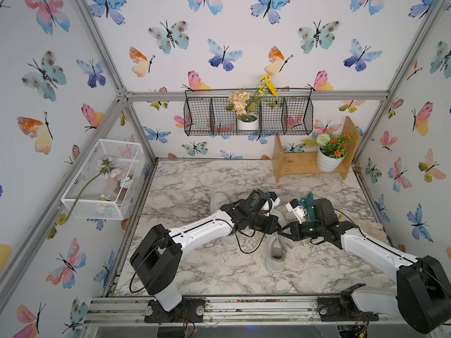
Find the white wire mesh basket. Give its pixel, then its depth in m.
(114, 183), 0.744 m
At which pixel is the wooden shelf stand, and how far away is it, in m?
(293, 163), 1.115 m
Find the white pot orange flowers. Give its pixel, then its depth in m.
(331, 151), 1.023 m
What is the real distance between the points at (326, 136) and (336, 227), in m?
0.509
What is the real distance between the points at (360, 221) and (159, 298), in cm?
87.8
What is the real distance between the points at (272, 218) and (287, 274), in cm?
27.7
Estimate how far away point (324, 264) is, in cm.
86.0
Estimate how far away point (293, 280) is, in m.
0.822
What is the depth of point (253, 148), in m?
1.158
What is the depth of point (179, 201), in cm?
105.6
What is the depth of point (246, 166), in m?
1.200
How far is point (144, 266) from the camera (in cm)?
46.3
